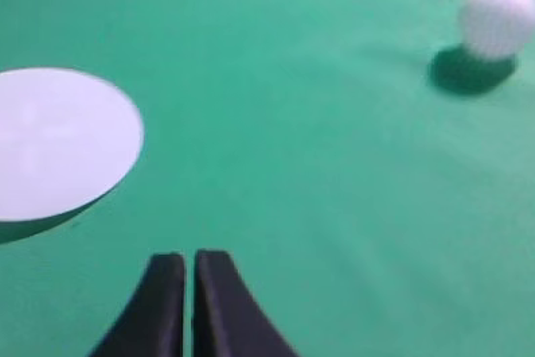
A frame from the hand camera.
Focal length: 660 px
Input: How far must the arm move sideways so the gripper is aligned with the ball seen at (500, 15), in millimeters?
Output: right 163 mm
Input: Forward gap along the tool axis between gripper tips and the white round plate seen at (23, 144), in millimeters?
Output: 219 mm
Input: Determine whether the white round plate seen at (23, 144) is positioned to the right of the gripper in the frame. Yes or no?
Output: no
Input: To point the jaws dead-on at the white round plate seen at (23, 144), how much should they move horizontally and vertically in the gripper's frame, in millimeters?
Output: left 86 mm, down 60 mm
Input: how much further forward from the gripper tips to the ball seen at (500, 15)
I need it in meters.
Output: 0.244 m
